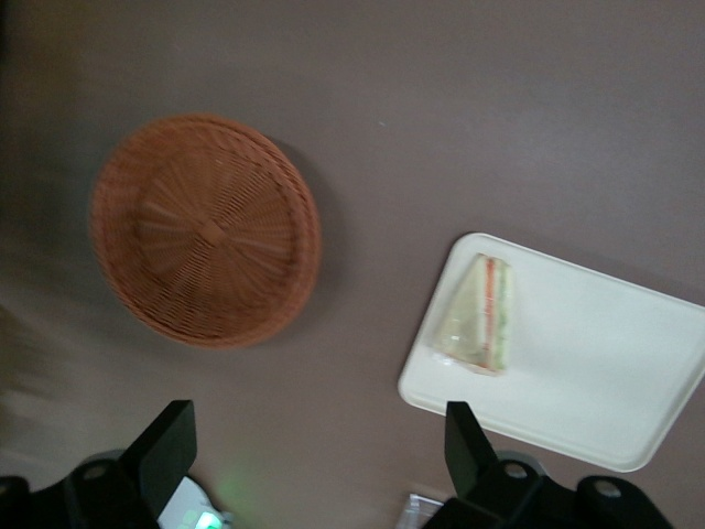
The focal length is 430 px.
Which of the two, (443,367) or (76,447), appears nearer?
(443,367)

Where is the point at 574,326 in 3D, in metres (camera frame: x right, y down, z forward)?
(0.295, 0.076, 0.572)

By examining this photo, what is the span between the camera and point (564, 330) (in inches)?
22.63

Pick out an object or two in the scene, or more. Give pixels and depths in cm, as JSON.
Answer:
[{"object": "tray", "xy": [595, 375], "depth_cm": 58.8}, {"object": "basket", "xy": [203, 231], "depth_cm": 56.7}]

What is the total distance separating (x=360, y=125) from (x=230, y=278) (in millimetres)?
265

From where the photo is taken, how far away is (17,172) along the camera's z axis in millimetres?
580

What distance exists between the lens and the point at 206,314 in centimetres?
58.8

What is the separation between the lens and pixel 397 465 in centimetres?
65.8

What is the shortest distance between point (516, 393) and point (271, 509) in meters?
0.438

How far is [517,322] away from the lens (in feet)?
1.892

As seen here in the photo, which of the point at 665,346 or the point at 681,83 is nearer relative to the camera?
the point at 681,83

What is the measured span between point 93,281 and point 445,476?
60.2cm

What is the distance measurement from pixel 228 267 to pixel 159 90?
0.239m

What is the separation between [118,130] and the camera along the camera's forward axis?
0.553m

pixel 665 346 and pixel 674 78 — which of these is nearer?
pixel 674 78

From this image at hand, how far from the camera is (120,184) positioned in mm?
533

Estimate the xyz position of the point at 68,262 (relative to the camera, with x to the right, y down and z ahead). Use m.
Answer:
(-0.412, -0.011, 0.611)

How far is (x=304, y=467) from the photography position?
2.210 ft
